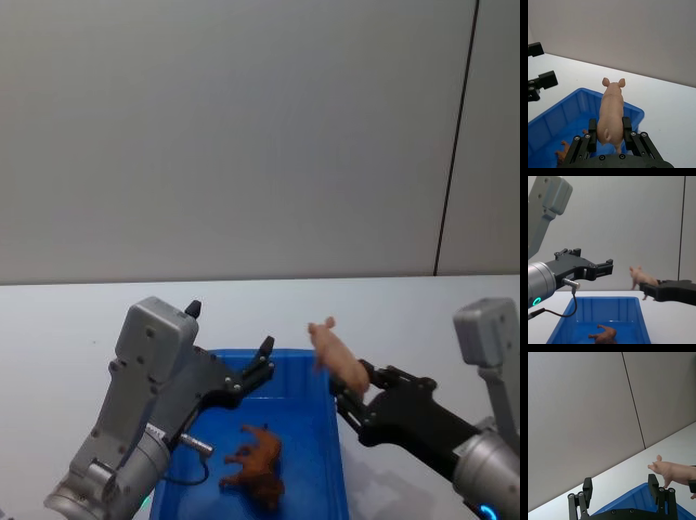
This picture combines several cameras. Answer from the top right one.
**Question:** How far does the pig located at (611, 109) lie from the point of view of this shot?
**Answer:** Approximately 0.170 m

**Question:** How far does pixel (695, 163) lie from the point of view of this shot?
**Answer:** Approximately 0.281 m

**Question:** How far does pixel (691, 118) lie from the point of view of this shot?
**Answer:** Approximately 0.373 m

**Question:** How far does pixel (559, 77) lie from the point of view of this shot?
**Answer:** Approximately 0.584 m

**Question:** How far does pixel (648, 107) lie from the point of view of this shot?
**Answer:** Approximately 0.417 m

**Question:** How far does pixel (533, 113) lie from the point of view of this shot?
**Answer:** Approximately 0.420 m

